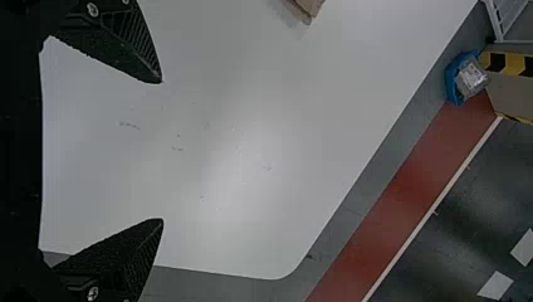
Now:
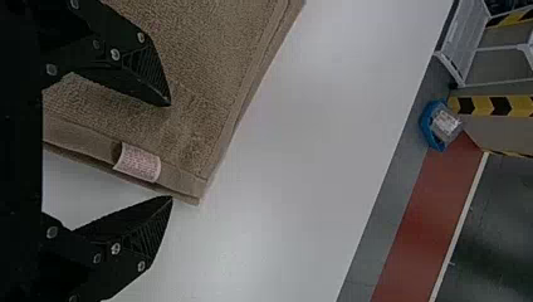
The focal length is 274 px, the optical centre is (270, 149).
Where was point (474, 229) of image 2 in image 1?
[464, 187]
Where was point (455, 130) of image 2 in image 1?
[478, 85]
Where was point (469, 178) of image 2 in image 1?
[475, 138]
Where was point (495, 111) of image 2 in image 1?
[525, 72]
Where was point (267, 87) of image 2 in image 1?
out of view
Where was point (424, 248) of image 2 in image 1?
[415, 194]
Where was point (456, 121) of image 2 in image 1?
[482, 76]
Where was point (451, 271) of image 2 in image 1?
[432, 220]
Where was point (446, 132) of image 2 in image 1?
[469, 86]
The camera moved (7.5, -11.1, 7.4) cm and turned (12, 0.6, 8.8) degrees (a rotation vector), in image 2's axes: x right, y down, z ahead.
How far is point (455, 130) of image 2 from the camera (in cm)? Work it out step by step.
Same point in image 1: (478, 85)
Lens distortion: small
With the camera's turn undone = (478, 85) rotated by (-12, -0.6, -8.8) degrees = (459, 114)
Parallax in y = 114 - 130 = -16 px
Pixels from centre = 114 - 149 = -35 px
Depth = (focal length * move down - pixels from centre * move ahead) / parallax = (274 * (-11.1) - (-35) * 7.4) / (-16) = (-3041.4 - (-259)) / (-16) = -2782.4 / (-16) = 173.9 cm
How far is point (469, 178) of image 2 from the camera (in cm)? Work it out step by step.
Same point in image 1: (475, 138)
Lens distortion: small
With the camera's turn undone = (475, 138) rotated by (-12, -0.6, -8.8) degrees = (471, 164)
Parallax in y = 164 - 178 = -14 px
Pixels from centre = 164 - 149 = 15 px
Depth = (focal length * move down - pixels from centre * move ahead) / parallax = (274 * (-11.1) - 15 * 7.4) / (-14) = (-3041.4 - 111) / (-14) = -3152.4 / (-14) = 225.2 cm
